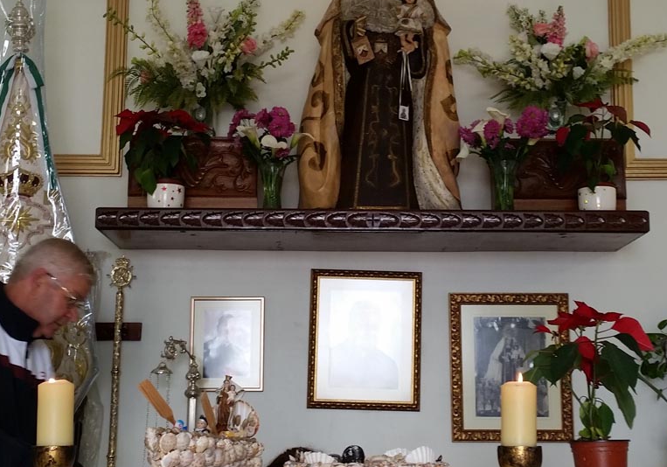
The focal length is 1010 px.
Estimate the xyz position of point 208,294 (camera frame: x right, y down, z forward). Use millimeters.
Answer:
(-503, 244, 4095)

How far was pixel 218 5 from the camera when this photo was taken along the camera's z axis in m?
4.30

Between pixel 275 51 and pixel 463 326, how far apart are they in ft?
4.58

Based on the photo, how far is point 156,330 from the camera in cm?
407

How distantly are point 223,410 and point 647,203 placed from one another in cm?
241

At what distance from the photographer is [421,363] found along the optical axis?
4042mm

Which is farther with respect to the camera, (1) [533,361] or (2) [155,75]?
(2) [155,75]

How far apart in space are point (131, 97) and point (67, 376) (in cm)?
122

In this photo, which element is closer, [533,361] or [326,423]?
[533,361]

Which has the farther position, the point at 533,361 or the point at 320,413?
the point at 320,413

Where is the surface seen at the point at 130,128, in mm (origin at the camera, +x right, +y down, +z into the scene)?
(-751, -387, 3757)

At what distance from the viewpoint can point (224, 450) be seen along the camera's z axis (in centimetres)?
214

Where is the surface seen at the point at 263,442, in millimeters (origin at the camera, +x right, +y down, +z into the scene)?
(-273, 818, 3983)

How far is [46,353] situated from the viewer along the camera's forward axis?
3061 millimetres

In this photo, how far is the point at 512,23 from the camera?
421cm

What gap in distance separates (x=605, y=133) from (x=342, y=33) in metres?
1.17

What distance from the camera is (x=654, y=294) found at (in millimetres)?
4063

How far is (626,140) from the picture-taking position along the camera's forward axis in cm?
375

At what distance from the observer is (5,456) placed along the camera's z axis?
2.40 metres

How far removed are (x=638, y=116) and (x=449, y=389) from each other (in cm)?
139

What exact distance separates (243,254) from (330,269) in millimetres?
360
